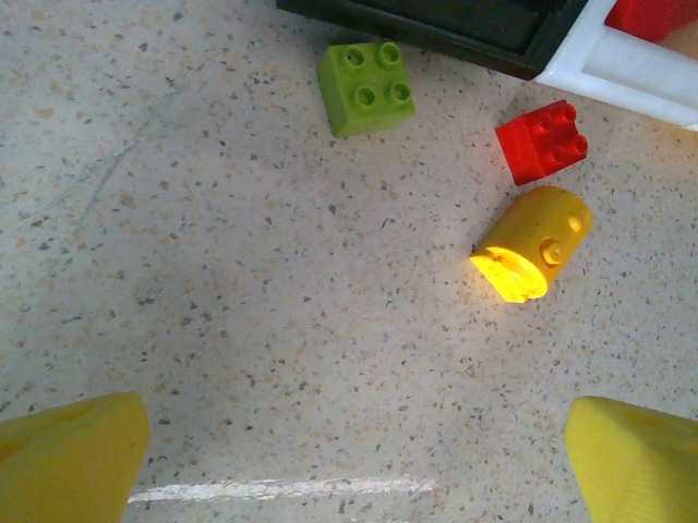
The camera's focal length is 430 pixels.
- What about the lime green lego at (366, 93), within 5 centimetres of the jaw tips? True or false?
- false
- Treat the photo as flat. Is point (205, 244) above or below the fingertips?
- above
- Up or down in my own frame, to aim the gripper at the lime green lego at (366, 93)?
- up
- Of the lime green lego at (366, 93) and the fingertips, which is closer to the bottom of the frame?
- the fingertips
